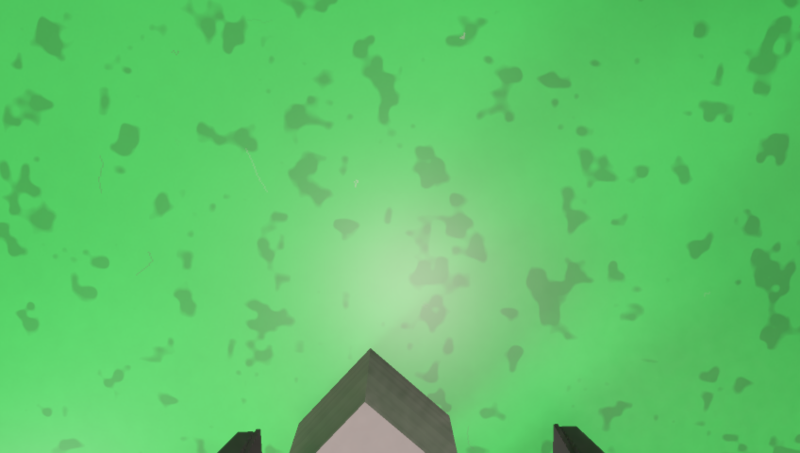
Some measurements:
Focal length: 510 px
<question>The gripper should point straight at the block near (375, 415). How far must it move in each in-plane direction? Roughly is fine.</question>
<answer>left 7 mm; up 10 mm</answer>
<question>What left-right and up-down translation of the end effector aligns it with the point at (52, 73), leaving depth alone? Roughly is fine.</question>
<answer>left 93 mm; up 90 mm</answer>
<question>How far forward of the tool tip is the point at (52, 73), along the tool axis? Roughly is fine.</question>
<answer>approximately 22 mm</answer>
